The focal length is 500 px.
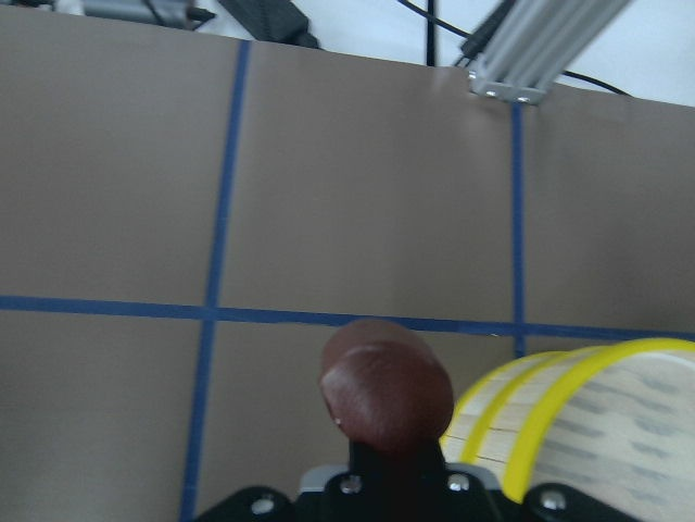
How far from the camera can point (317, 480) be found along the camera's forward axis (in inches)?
4.71

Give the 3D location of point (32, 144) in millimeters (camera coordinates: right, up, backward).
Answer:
(-237, 86, -371)

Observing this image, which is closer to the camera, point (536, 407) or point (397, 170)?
point (536, 407)

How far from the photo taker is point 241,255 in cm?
37.9

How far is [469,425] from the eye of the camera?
0.337m

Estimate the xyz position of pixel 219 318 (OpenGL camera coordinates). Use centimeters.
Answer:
(-9.6, -4.2, -36.5)

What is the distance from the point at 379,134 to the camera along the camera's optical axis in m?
0.423

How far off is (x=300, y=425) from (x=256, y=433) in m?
0.030

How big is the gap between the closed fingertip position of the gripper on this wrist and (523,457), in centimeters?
15.9

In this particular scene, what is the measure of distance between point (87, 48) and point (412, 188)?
11.09 inches

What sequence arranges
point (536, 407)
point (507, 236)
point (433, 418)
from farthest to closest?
point (507, 236)
point (536, 407)
point (433, 418)

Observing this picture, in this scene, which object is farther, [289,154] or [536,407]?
[289,154]

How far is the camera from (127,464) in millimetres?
331

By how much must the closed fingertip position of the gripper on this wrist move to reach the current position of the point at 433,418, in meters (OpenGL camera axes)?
(0.011, 0.014, 0.018)

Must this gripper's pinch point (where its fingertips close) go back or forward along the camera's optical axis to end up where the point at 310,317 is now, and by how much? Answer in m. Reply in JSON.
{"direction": "forward", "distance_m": 0.216}

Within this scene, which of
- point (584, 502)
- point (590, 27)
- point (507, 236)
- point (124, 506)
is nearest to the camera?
point (584, 502)

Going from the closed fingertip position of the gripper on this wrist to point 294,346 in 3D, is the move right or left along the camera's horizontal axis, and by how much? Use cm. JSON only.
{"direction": "left", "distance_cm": 5.4}

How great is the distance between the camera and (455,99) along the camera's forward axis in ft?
1.458

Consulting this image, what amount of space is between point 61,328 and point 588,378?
0.352 metres

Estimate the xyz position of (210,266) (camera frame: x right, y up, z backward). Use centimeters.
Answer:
(-10.5, -0.5, -37.3)

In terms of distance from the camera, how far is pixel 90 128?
38.2cm

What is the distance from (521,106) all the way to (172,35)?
1.010 ft

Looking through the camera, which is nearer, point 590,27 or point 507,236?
point 590,27

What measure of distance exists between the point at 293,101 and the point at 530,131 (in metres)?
0.212

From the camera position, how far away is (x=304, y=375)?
0.366m

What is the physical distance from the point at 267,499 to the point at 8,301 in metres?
0.323

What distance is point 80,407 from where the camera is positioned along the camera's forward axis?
335 mm
